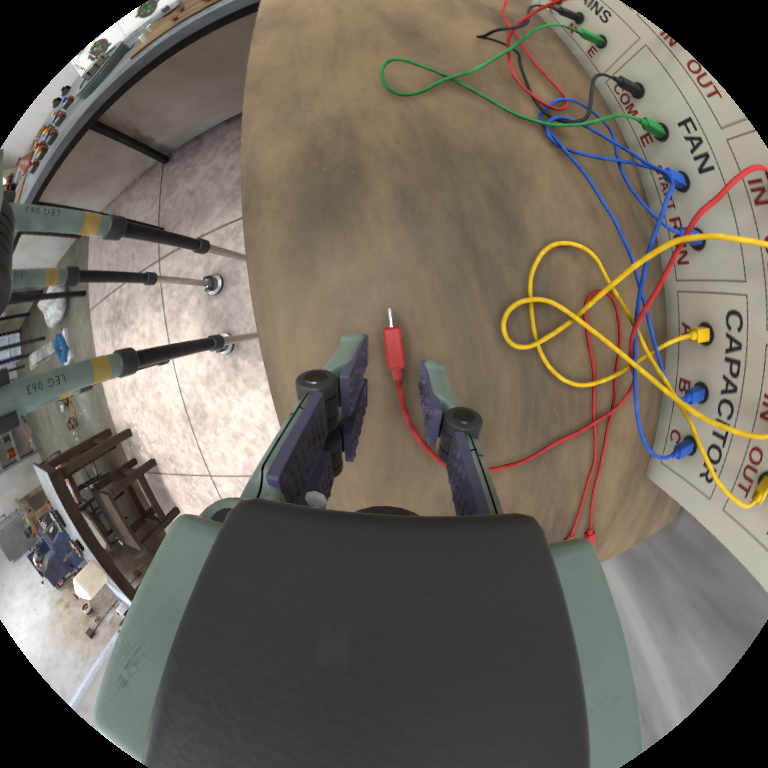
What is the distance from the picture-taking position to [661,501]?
0.219 m

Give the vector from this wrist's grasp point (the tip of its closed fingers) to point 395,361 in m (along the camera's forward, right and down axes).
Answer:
(0.045, 0.003, -0.018)

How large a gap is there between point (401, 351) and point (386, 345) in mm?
11

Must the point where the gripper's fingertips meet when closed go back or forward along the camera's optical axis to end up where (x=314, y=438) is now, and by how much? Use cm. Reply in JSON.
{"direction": "back", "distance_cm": 5.4}

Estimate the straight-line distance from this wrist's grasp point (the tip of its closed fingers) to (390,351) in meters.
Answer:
0.050

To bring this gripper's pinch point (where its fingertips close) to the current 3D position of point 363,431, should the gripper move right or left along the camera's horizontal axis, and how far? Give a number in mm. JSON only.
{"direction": "left", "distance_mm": 20}

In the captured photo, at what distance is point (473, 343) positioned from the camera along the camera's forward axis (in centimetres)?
18.4

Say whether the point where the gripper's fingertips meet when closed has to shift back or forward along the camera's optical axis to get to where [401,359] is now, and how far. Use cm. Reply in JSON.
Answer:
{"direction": "forward", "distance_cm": 4.5}

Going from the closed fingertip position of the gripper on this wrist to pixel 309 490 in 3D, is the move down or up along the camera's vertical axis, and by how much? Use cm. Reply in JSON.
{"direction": "down", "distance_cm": 3.2}

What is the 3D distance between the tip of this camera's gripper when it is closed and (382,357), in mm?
61

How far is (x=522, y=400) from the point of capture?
0.193 metres

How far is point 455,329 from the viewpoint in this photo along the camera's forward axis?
0.183 m

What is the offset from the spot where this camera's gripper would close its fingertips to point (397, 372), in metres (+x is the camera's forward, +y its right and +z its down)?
(0.050, 0.005, -0.011)

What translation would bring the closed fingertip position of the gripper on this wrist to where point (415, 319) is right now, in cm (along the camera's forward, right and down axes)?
(5.0, 1.7, -4.7)

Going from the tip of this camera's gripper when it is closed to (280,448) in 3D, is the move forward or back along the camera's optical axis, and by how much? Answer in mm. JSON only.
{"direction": "back", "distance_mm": 70}

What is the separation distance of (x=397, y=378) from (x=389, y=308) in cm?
4.7

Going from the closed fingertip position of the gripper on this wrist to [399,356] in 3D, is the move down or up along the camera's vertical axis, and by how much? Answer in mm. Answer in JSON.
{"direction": "up", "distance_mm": 21}

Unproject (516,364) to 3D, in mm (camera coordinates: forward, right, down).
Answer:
(186, 99, -15)

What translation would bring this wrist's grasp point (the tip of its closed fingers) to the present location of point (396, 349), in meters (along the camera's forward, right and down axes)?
(0.043, 0.004, -0.025)
